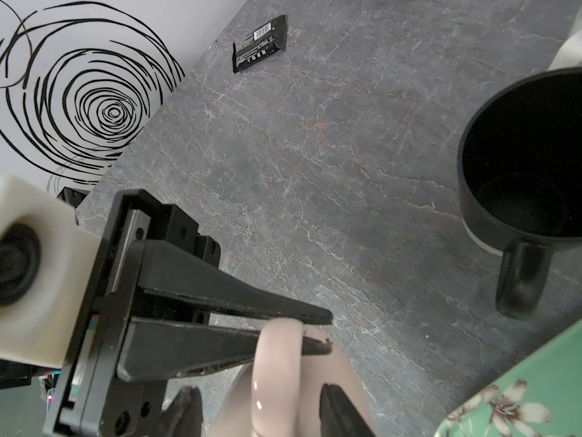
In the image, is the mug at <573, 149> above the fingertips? yes
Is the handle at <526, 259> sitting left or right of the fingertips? right
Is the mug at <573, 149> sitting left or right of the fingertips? right
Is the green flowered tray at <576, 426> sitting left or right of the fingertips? right
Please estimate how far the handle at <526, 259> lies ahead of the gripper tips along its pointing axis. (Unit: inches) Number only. 2.7
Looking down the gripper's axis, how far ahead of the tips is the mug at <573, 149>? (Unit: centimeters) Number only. 12.7
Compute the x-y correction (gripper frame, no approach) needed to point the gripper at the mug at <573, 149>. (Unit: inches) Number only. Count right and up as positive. (8.0, 1.9)
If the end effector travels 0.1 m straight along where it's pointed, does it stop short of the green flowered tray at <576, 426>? no
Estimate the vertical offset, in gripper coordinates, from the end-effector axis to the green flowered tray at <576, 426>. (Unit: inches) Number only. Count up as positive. -4.0
